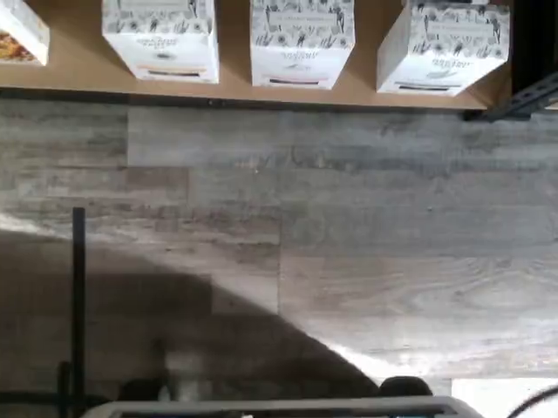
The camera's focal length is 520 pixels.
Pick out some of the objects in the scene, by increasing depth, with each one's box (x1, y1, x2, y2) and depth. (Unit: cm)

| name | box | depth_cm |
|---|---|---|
| white food box | [251, 0, 356, 90] | 61.1 |
| white food box | [377, 0, 510, 97] | 61.6 |
| white food box | [102, 0, 219, 84] | 61.9 |
| white food box | [0, 0, 50, 65] | 68.8 |

